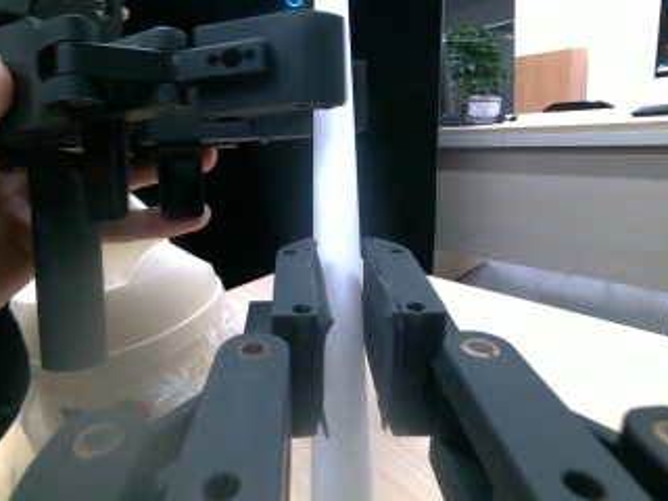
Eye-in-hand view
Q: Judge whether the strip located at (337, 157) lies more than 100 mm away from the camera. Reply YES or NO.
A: YES
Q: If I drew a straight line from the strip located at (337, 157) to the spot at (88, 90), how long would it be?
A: approximately 70 mm
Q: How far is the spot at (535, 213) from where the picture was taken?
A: approximately 1594 mm
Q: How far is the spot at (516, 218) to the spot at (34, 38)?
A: approximately 1704 mm
